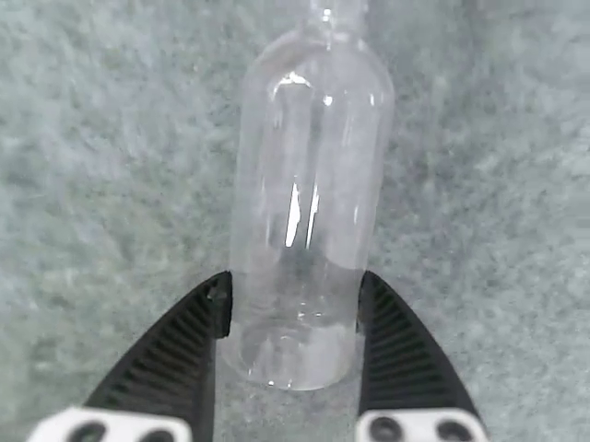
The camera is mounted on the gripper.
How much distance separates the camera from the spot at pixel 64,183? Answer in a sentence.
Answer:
The depth is 13.0 cm.
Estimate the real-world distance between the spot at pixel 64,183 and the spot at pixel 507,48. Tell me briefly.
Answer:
Looks like 15.1 cm.
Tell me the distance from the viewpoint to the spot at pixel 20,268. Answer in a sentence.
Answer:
The depth is 13.4 cm.
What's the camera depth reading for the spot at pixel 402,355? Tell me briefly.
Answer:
10.0 cm, roughly.
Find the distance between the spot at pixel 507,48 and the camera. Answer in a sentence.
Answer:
The depth is 14.0 cm.
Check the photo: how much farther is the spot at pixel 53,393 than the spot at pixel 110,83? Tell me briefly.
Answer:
Roughly 2.1 cm farther from the camera.
